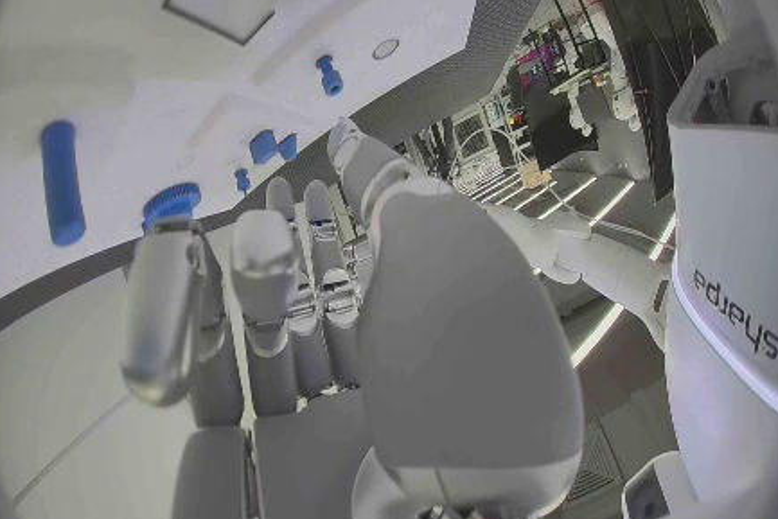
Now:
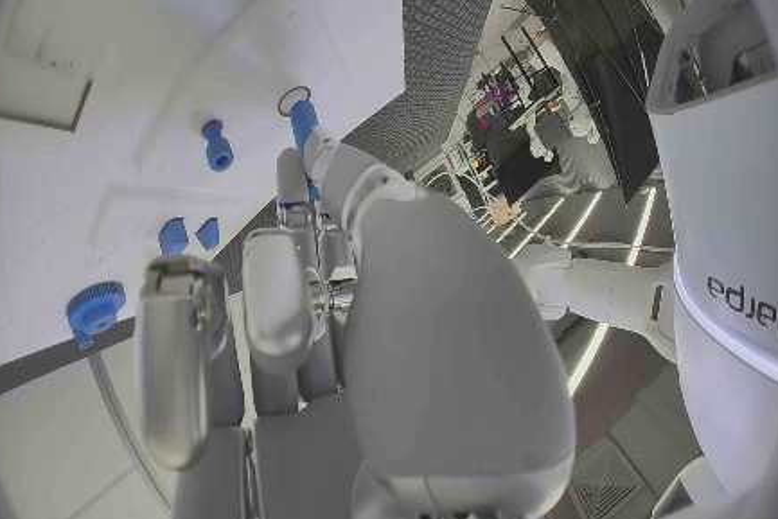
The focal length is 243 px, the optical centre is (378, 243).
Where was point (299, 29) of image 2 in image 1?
out of view
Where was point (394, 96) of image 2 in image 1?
[454, 52]
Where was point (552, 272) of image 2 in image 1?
[572, 239]
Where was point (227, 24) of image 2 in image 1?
out of view
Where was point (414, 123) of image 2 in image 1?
[463, 75]
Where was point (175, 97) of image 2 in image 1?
[307, 34]
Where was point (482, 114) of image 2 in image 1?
[524, 71]
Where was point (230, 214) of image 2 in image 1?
[307, 132]
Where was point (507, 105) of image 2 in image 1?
[551, 67]
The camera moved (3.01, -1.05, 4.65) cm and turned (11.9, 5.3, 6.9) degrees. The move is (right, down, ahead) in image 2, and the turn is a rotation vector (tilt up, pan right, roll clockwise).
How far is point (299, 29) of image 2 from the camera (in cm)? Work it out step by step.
Match in image 1: out of view, so can't triangulate
Estimated depth ~ 9.7 cm
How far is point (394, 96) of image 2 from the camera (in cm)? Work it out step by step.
Match in image 1: (454, 52)
Lens distortion: too large to triangulate
Estimated depth ~ 22.6 cm
